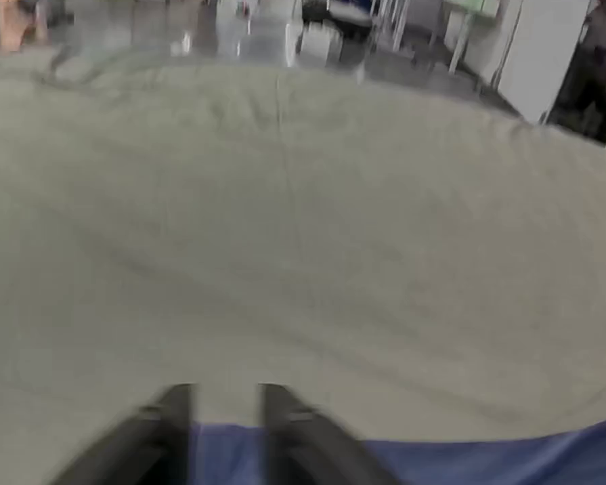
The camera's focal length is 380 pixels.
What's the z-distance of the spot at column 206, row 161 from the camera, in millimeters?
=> I'd estimate 401 millimeters.
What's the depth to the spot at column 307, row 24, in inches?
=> I'd say 133.9 inches.
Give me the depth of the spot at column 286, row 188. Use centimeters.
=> Maybe 39.2 centimeters.
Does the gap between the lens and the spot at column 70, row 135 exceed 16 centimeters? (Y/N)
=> Y
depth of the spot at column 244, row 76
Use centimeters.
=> About 64.5 centimeters.
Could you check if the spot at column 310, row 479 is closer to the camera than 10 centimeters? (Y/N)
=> Y
